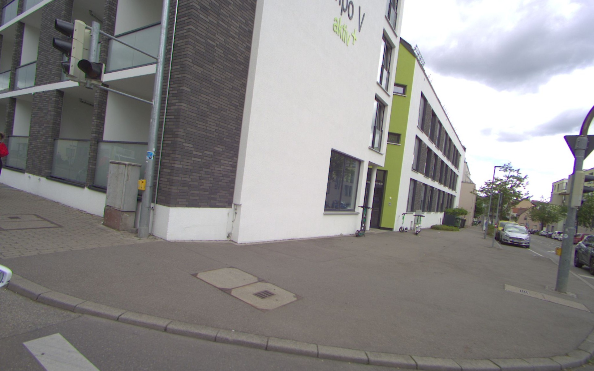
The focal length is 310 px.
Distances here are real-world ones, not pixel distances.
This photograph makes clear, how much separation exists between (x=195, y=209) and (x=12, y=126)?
36.4 ft

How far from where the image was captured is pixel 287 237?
9.18 meters

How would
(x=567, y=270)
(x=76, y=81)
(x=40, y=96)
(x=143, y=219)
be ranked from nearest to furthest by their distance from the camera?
(x=76, y=81) < (x=143, y=219) < (x=567, y=270) < (x=40, y=96)

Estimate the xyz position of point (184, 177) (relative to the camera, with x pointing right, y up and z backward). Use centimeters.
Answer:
(-232, 33, -621)

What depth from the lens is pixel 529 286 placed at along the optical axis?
781 centimetres

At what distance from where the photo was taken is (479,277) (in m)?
7.94

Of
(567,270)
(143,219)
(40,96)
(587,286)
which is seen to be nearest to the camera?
(143,219)

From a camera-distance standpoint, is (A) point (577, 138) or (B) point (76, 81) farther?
(A) point (577, 138)

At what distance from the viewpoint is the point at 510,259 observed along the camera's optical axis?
509 inches

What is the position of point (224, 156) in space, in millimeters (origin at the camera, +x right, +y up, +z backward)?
(-1701, 838, -7067)

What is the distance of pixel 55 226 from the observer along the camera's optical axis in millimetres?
6016

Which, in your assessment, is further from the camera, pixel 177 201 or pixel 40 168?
pixel 40 168

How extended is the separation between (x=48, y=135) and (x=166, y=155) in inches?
251

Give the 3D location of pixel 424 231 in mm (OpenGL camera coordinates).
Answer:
(9257, -2655, -22328)

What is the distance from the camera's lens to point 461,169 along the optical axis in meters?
46.2

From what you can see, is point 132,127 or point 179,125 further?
point 132,127

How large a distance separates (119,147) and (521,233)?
2756 cm

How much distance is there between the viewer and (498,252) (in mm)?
15331

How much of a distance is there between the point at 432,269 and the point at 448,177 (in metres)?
31.1

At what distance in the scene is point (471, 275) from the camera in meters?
8.16

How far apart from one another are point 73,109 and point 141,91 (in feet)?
13.9

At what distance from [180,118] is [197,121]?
1.31ft

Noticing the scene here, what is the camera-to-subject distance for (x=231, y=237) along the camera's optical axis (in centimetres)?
752
